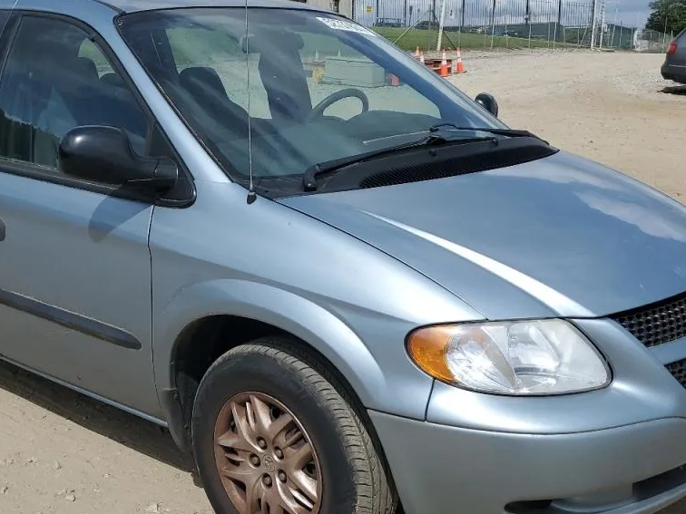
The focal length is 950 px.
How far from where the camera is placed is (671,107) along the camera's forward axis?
56.0 feet

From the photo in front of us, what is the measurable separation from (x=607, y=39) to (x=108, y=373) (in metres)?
51.7

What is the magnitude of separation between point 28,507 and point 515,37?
42.8 metres

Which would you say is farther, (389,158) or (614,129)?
(614,129)

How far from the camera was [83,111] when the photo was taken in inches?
139

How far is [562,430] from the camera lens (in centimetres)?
256

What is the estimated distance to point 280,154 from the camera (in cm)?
325

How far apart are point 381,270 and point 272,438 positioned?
67cm

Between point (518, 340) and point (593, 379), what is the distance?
228 mm

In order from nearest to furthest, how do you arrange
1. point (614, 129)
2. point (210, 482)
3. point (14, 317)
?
point (210, 482) → point (14, 317) → point (614, 129)

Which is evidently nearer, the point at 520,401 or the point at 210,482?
the point at 520,401

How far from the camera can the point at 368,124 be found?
3670mm

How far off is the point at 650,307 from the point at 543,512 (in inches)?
25.8

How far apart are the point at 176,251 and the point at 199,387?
0.47 m

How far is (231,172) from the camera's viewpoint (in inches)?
123

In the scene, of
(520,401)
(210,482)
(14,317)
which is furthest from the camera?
(14,317)

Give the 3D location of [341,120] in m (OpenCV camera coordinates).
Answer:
(-0.01, -0.52, 3.64)

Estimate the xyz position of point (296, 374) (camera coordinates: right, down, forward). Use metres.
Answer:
(-0.14, 0.35, 2.83)

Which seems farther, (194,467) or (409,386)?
(194,467)

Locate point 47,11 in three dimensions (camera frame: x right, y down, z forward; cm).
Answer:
(-119, -99, 376)

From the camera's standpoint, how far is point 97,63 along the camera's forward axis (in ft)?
11.5

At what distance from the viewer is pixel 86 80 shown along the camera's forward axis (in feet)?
11.6

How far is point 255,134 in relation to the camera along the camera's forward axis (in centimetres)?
331
